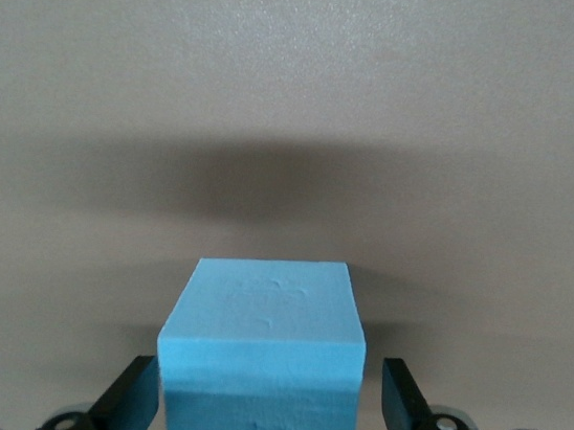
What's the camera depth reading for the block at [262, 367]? about 116mm
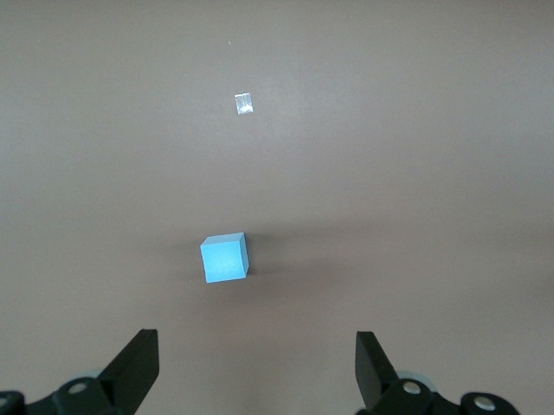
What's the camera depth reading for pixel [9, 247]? about 562mm
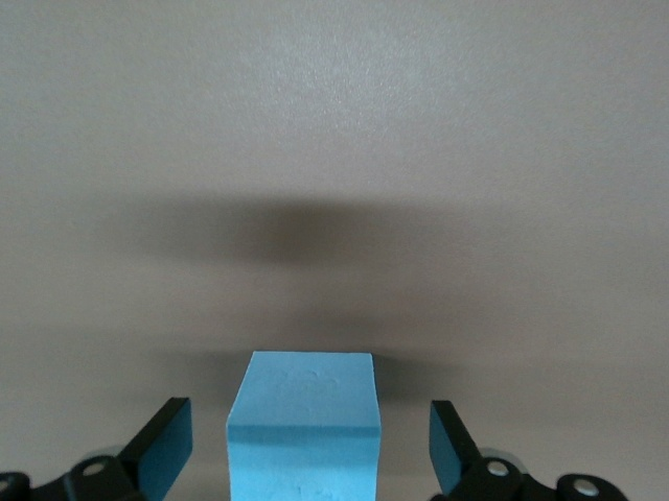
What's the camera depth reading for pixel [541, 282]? about 196mm
